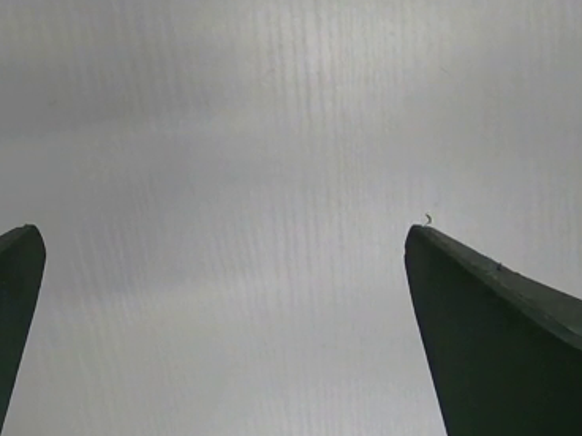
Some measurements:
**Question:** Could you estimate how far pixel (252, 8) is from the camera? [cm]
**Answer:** About 23.6 cm.

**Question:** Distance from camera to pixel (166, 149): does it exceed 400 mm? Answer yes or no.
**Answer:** No

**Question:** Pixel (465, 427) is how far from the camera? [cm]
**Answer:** I'd say 12.1 cm.

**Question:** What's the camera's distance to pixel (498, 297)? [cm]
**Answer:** It's roughly 10.4 cm from the lens.

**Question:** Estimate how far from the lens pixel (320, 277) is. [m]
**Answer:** It's 0.274 m away.

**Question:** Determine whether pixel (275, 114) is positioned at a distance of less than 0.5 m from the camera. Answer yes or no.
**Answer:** Yes

